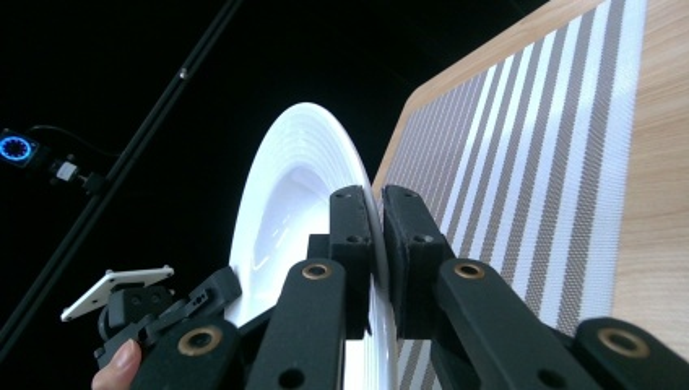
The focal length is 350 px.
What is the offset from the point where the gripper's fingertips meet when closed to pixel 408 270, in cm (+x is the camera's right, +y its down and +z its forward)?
(0.5, 1.0, -3.7)

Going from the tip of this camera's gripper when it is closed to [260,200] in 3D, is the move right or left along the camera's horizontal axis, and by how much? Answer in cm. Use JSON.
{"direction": "left", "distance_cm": 6.1}

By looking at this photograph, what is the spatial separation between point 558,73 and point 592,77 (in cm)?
3.7

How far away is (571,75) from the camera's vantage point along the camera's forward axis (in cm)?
28.0

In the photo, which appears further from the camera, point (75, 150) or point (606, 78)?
point (75, 150)

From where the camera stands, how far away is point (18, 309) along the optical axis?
845 millimetres

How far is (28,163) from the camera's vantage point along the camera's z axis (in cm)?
83.7

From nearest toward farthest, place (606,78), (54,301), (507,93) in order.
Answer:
(606,78), (507,93), (54,301)

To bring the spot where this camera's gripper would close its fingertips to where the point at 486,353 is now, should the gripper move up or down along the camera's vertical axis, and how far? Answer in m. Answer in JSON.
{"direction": "down", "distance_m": 0.016}

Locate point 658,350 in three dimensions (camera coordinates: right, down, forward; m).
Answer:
(0.046, 0.023, 0.051)

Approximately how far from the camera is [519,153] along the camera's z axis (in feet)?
0.943

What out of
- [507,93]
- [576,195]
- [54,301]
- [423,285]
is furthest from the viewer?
[54,301]

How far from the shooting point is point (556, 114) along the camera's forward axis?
273 mm

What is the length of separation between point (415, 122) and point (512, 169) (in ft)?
0.750

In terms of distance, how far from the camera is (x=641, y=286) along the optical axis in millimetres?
171

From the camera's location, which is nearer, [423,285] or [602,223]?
[423,285]

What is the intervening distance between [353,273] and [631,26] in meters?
0.303

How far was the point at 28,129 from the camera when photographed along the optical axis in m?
0.849

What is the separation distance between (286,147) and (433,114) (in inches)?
12.26

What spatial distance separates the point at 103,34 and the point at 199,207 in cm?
51.5

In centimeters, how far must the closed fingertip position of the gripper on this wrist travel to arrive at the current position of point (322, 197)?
7.7

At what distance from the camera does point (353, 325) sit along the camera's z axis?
0.080 meters

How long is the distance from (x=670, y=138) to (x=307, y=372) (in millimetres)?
243

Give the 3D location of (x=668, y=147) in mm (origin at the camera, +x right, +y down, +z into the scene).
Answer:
(177, -26, 192)

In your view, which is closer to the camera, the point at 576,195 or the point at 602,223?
the point at 602,223

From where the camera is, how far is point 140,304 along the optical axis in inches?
11.49

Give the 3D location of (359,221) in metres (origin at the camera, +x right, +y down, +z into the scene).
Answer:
(0.004, 0.007, 0.086)
